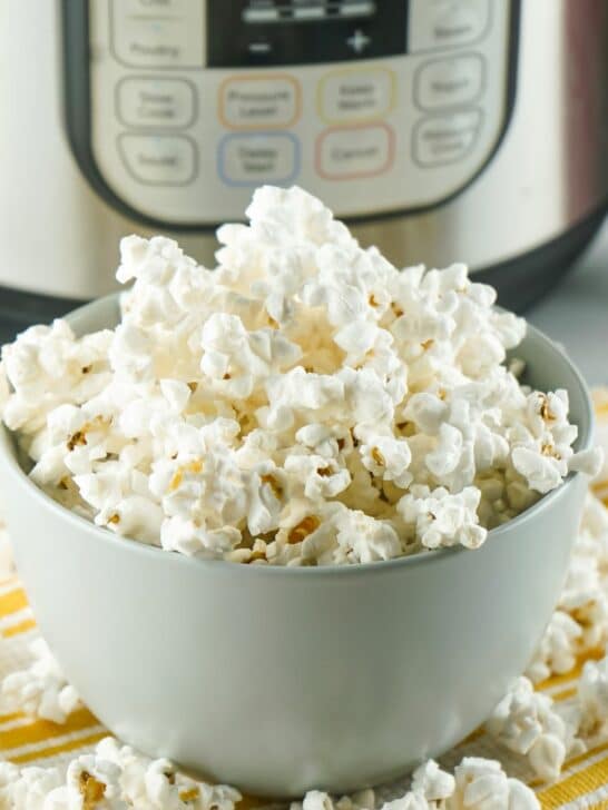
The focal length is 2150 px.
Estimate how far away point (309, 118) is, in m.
0.721
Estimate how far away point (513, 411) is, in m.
0.593
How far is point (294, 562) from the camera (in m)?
0.556
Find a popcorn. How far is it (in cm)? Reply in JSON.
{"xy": [532, 729], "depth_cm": 61.3}
